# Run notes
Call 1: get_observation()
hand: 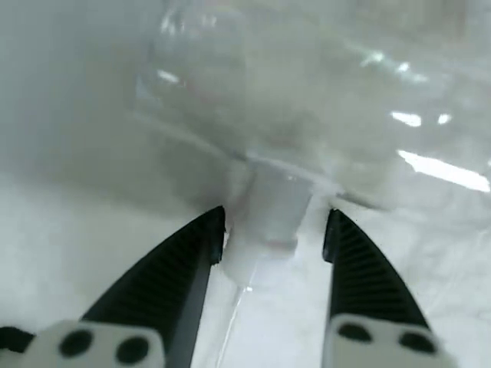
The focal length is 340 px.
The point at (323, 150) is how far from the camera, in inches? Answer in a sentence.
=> The photo places the point at (323, 150) at a depth of 4.9 inches.
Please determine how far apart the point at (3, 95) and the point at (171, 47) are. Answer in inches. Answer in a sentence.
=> distance from the point at (3, 95) to the point at (171, 47) is roughly 2.4 inches
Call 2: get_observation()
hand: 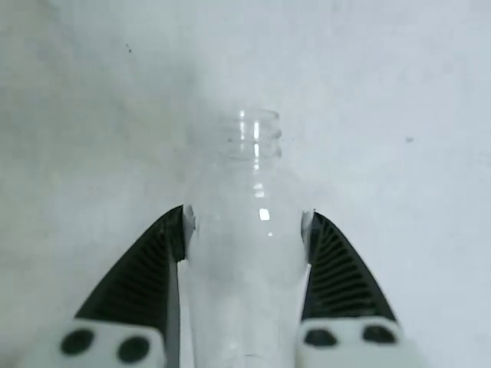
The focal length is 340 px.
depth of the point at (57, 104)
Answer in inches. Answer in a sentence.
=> Relative to the camera, the point at (57, 104) sits at a depth of 5.9 inches.
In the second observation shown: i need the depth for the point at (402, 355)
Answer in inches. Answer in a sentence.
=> The estimated depth of the point at (402, 355) from the camera is 2.9 inches.
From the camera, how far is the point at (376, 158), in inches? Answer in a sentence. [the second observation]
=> The distance from the camera to the point at (376, 158) is 6.3 inches.
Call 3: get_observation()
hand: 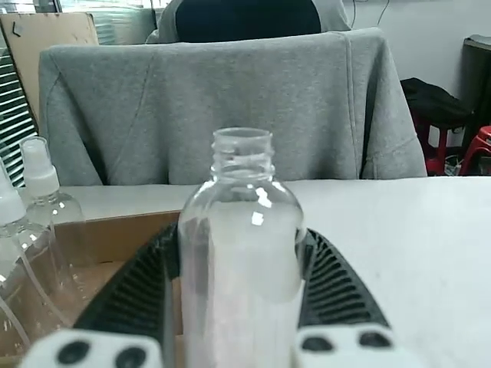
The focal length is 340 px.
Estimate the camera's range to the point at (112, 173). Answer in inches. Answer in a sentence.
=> From where the picture was taken, the point at (112, 173) is about 20.9 inches away.
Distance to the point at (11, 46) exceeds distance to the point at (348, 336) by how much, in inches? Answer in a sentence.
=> Taking the point at (348, 336) as the reference, the point at (11, 46) is farther away by 33.2 inches.
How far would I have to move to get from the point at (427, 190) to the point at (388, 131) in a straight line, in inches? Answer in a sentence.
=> The 3D distance between the point at (427, 190) and the point at (388, 131) comes to 3.9 inches.
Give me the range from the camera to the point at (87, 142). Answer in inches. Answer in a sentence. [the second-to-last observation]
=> The estimated depth of the point at (87, 142) from the camera is 6.1 inches.
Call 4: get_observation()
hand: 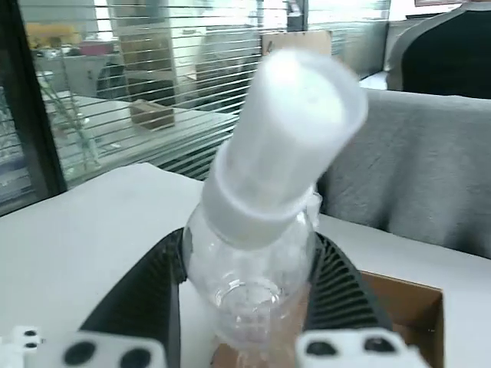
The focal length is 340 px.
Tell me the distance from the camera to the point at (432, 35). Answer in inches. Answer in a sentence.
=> Looking through the camera, the point at (432, 35) is about 26.6 inches away.
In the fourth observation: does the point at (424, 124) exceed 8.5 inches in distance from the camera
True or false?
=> true
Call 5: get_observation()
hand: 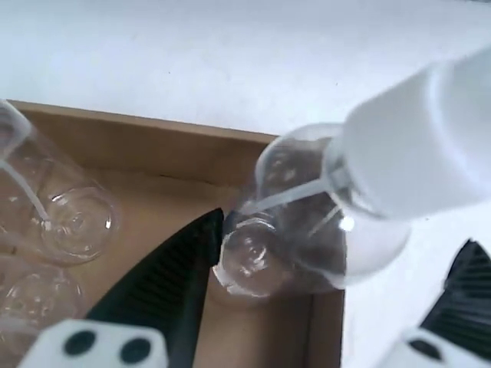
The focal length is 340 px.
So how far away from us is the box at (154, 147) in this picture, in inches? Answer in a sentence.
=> The box at (154, 147) sits 6.8 inches from the camera.
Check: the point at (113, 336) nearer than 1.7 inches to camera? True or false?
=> false
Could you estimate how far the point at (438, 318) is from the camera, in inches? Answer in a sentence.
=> Seen from the camera, the point at (438, 318) lies at a depth of 3.3 inches.
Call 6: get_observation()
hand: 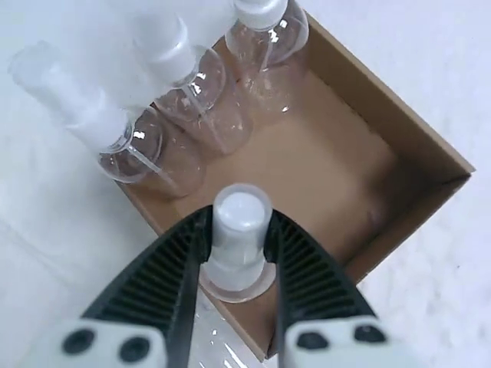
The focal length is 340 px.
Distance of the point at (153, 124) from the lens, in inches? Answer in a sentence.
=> The range from the camera to the point at (153, 124) is 6.8 inches.
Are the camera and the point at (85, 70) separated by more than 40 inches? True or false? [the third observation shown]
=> false
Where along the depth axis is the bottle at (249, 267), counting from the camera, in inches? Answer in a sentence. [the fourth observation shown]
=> The distance between the lens and the bottle at (249, 267) is 4.6 inches.
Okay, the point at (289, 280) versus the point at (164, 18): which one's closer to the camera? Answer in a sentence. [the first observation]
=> Comparing how far the point at (289, 280) and the point at (164, 18) are from the camera, the nearer is the point at (164, 18).
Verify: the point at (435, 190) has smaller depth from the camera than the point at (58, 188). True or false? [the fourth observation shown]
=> true
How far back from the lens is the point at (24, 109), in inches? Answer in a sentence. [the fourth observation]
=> In camera coordinates, the point at (24, 109) has a depth of 27.3 inches.
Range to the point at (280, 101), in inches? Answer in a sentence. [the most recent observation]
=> The estimated depth of the point at (280, 101) from the camera is 9.7 inches.
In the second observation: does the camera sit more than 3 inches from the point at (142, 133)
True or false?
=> true
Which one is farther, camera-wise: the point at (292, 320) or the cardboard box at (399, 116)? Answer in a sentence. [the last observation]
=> In terms of distance to the camera, between the point at (292, 320) and the cardboard box at (399, 116) the larger belongs to the cardboard box at (399, 116).
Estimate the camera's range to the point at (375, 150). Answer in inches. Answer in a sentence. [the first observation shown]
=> From the lens, the point at (375, 150) is about 4.9 inches away.
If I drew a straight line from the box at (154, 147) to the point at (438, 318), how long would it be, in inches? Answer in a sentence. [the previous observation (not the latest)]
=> The segment joining the box at (154, 147) and the point at (438, 318) has a length of 5.4 inches.
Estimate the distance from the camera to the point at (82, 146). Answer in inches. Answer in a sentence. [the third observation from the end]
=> From the lens, the point at (82, 146) is about 33.7 inches away.
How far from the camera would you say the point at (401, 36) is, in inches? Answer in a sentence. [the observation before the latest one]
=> The point at (401, 36) sits 9.8 inches from the camera.
